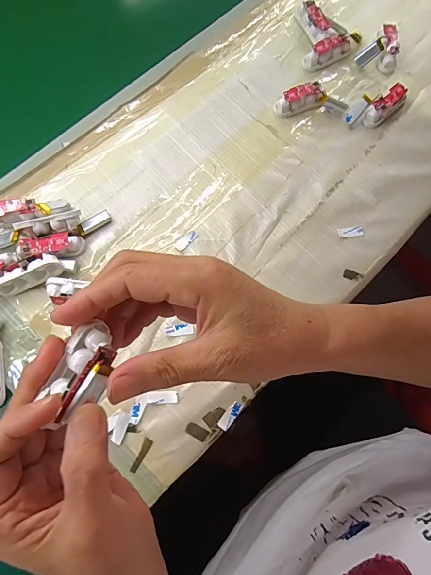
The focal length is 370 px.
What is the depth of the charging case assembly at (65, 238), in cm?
36.2
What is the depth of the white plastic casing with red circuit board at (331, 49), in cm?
43.5
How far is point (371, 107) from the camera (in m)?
0.406
